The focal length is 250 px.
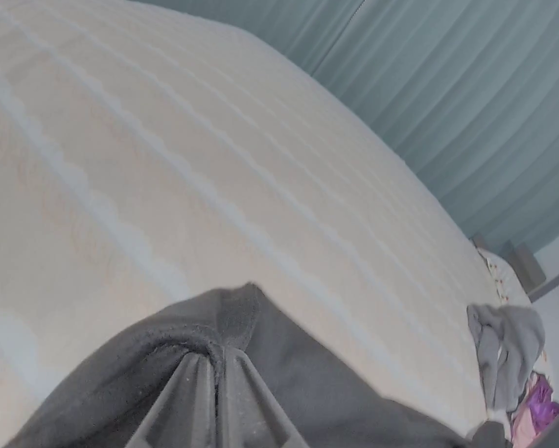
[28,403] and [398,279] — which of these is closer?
[28,403]

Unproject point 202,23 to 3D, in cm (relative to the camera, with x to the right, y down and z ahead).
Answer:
(-20.1, -61.1, 62.0)

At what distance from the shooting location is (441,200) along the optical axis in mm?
1372

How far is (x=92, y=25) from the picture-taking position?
0.783ft

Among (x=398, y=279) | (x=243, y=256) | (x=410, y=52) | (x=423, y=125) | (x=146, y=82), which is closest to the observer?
(x=243, y=256)

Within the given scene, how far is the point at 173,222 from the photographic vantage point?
14.7cm

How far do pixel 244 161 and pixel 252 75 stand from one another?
325 mm

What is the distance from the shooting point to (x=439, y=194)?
1.36 metres

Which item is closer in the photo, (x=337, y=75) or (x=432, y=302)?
(x=432, y=302)

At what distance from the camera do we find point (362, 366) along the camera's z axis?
0.581 feet

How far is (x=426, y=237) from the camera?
516 millimetres

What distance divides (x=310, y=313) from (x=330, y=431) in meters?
0.08

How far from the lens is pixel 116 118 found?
0.539ft

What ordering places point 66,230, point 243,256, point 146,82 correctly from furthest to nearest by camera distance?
point 146,82 → point 243,256 → point 66,230

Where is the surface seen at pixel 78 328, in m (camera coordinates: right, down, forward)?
(-0.084, 0.046, 0.081)

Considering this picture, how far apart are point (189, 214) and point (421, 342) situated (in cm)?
27.7

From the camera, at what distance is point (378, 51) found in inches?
44.45

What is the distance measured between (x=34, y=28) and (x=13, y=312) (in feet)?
1.12

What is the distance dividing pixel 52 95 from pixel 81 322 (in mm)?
180

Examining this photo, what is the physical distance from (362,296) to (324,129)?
14.69 inches

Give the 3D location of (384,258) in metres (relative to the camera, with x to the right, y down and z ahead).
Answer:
(0.129, 0.041, 0.308)

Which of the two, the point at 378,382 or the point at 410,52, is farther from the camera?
the point at 410,52

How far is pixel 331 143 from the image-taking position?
46.6 cm
